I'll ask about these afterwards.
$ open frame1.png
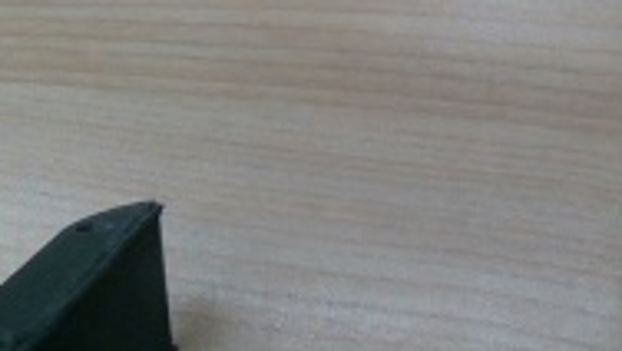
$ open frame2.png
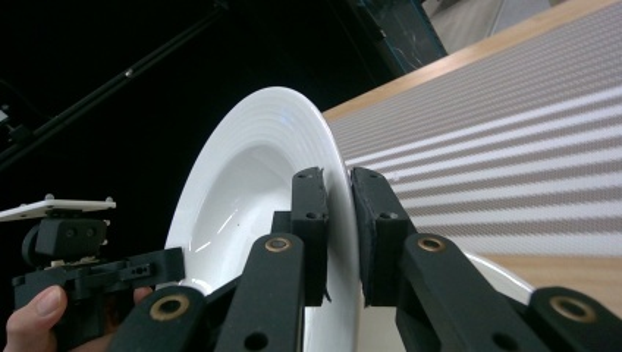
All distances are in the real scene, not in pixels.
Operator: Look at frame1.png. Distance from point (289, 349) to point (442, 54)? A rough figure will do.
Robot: Estimated: 6 centimeters.
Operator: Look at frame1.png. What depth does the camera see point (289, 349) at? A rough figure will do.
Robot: Estimated at 10 centimeters.
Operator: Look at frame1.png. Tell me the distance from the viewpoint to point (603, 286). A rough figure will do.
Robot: Estimated at 11 centimeters.
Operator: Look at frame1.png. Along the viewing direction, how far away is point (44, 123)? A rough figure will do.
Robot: Roughly 13 centimeters.
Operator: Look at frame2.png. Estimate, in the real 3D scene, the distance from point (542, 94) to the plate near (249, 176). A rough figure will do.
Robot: Roughly 27 centimeters in a straight line.
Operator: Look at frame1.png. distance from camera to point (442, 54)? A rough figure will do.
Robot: I'd estimate 13 centimeters.
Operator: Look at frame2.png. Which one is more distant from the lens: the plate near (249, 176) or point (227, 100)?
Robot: Point (227, 100) is more distant.
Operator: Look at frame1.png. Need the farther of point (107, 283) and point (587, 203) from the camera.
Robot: Point (587, 203), by depth.
